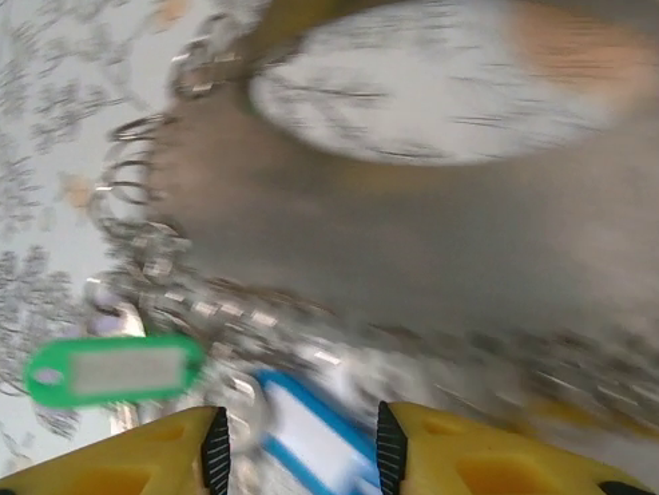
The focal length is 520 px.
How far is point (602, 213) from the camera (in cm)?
12.5
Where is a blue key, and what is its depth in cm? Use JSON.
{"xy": [313, 438], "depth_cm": 14.0}
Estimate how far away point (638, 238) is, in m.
0.121
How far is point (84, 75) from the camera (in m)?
0.207
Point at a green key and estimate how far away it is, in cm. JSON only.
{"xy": [112, 371], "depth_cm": 14.4}
